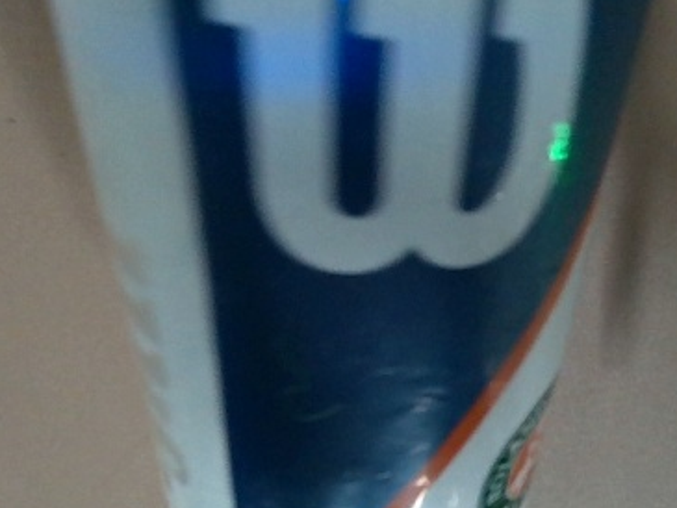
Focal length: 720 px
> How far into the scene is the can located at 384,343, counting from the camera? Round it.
~10cm.
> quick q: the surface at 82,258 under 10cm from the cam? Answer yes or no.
No.
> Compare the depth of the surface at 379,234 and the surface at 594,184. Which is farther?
The surface at 594,184.
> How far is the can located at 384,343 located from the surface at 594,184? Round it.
~5cm.
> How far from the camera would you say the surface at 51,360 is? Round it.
~19cm.
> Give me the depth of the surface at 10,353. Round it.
~19cm.
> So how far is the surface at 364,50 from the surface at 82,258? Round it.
~11cm.
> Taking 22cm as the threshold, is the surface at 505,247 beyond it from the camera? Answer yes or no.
No.
